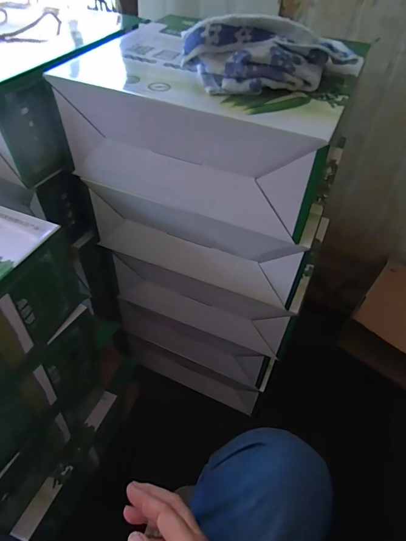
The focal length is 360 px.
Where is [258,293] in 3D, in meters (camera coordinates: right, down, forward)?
(0.088, 0.037, 0.573)

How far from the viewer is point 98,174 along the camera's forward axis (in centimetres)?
52.6

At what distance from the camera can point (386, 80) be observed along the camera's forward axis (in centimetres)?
76.8

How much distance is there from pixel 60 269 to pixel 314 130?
338 millimetres

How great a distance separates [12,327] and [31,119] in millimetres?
274

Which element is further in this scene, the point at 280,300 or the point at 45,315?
the point at 280,300

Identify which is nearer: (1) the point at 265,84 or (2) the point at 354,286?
(1) the point at 265,84

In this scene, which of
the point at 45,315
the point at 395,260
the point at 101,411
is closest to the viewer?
the point at 45,315

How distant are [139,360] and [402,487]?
2.351 ft

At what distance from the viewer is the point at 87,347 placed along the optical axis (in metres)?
0.579

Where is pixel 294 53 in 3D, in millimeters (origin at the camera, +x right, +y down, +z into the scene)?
(101, -240, 401)

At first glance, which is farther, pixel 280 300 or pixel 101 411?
pixel 101 411

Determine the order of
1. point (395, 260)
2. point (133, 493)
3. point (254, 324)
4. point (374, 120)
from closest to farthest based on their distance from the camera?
point (133, 493), point (254, 324), point (374, 120), point (395, 260)

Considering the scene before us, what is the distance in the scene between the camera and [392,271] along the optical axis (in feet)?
3.153

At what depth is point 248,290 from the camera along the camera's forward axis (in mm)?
582

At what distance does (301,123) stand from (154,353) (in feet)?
2.125

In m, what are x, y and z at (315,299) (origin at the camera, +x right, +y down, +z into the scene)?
(0.365, 0.094, 1.177)

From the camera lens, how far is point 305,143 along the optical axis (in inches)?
14.43

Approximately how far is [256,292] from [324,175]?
0.210 metres

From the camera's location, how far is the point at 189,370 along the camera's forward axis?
85.5 cm

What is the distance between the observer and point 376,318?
0.906 meters

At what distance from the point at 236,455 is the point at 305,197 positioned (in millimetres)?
298

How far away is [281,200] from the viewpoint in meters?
0.437
